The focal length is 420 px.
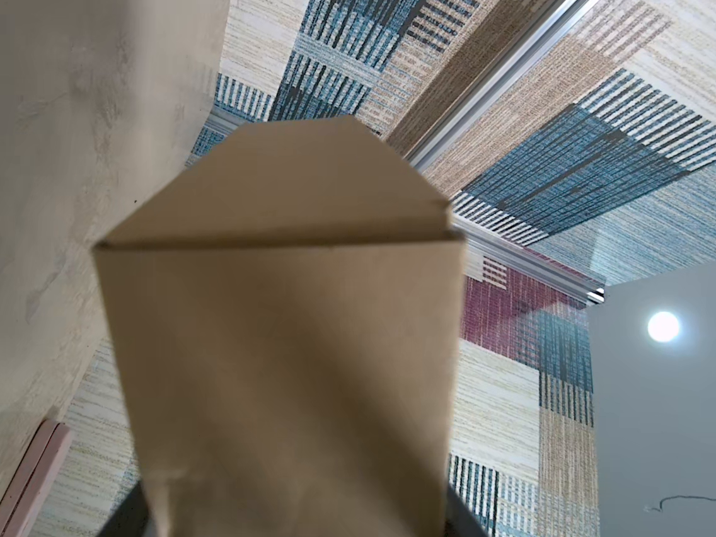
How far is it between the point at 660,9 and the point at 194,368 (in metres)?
0.649

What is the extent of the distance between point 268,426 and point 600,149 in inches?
30.07

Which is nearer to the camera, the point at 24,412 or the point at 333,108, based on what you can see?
the point at 24,412

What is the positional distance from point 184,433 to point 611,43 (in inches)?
25.95

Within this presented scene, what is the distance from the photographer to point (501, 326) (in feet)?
3.077

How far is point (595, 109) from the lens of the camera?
639 mm

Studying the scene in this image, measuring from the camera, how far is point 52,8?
0.180 meters

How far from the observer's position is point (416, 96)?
27.02 inches

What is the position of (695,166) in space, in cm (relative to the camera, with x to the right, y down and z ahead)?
(48.4, -14.4, 68.6)

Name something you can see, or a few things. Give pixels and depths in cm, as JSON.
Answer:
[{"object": "cardboard wall", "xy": [282, 384], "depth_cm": 6.0}]

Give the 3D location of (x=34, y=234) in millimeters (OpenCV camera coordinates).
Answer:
(-211, -21, 248)

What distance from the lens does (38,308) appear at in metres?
0.300

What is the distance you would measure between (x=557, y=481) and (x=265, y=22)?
0.911m

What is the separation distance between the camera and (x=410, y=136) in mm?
764

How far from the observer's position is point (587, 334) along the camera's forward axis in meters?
1.021

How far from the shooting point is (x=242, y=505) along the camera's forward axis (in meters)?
0.068

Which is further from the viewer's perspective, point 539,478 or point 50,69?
point 539,478

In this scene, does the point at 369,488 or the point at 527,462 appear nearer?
the point at 369,488
